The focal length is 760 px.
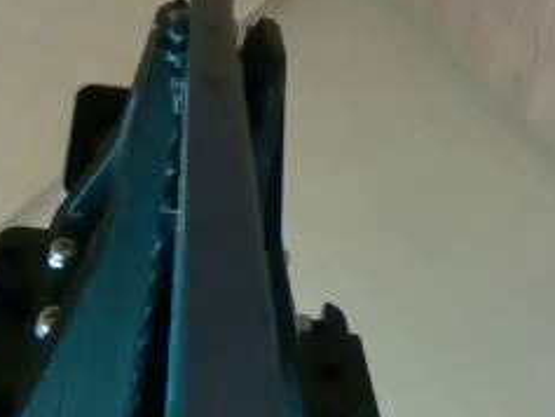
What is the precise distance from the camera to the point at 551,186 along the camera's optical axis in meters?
0.883

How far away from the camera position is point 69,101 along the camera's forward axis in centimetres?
77.1

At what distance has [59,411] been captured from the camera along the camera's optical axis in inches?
5.26

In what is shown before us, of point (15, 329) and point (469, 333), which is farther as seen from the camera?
point (469, 333)

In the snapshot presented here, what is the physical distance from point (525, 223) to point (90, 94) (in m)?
0.739

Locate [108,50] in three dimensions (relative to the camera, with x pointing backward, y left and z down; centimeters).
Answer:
(-74.1, 16.7, -15.6)

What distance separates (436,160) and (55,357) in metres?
0.812

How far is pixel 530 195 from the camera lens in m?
0.885

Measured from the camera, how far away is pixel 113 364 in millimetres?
132

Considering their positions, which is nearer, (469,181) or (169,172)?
(169,172)

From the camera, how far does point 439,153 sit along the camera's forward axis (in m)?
0.909

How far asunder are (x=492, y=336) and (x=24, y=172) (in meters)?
0.554

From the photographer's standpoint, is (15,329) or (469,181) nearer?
(15,329)

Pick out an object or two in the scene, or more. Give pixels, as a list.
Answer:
- phone (225, 270)

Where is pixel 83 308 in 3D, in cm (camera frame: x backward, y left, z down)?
(-13.0, 3.4, 1.7)

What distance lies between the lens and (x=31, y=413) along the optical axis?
0.437 ft

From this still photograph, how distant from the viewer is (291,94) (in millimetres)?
946

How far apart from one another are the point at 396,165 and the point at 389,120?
54 mm
